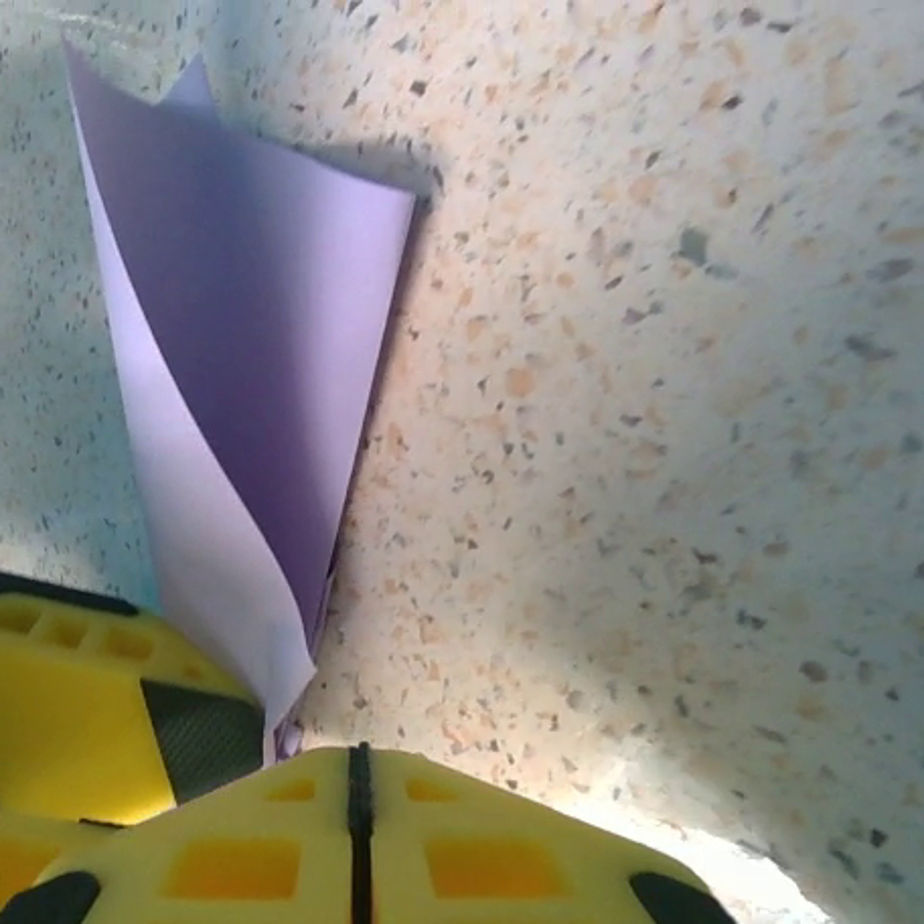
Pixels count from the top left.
| the paper at pixel (250,258) lateral position vs fingertips | left by 18mm |
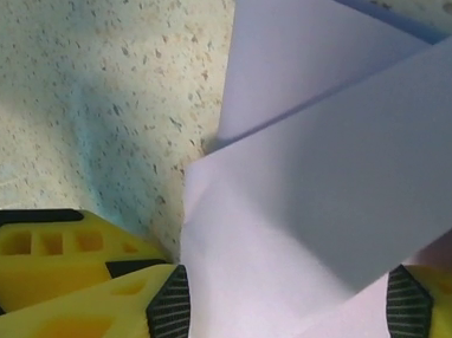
| the paper at pixel (387,161) lateral position vs fingertips | right by 19mm |
